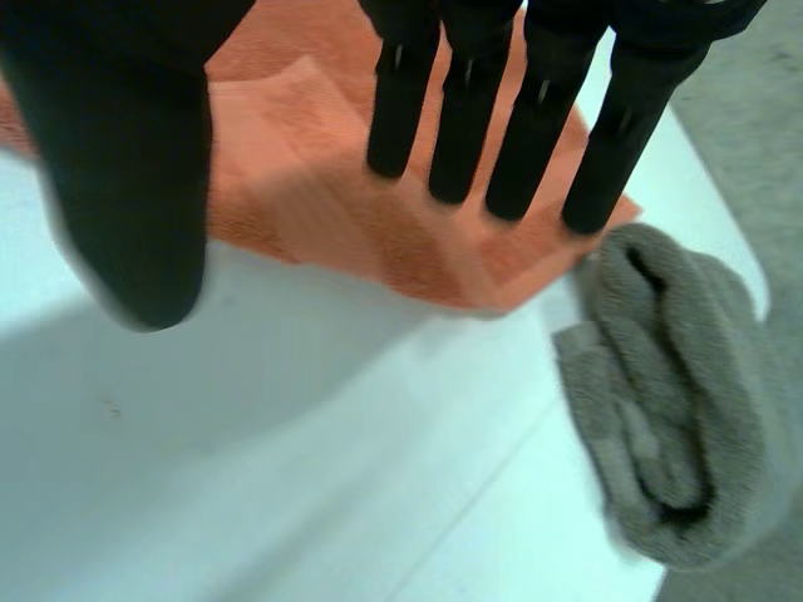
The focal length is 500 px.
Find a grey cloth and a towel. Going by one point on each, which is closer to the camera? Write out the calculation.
Grey cloth: at (678, 390), depth: about 27.1 cm
Towel: at (315, 164), depth: about 24.4 cm
Compare the depths: 24.4 < 27.1
Closer to the camera: towel
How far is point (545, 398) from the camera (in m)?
0.283
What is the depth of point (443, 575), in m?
0.213
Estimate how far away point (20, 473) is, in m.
0.145
